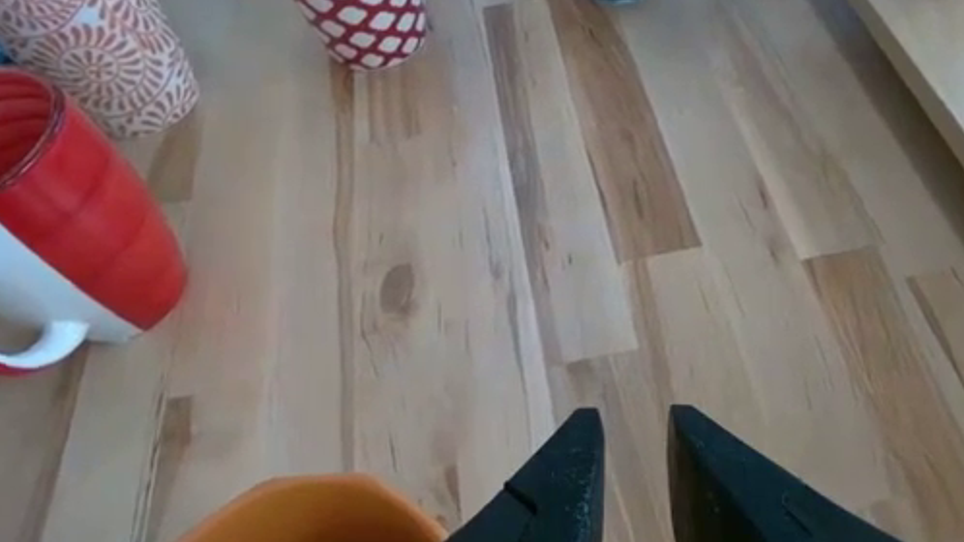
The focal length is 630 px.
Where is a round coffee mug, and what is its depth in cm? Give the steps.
Pixel: (64, 258)
Endpoints: (65, 97), (65, 357)
Span in pixels = 357 - 97 = 260 px
True span ~ 10.7 cm
Depth = focal length * true span / span in pixels = 630 * 10.7 / 260 = 25.9 cm
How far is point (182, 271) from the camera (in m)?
0.320
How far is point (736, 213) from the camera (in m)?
0.325
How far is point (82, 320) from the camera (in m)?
0.276
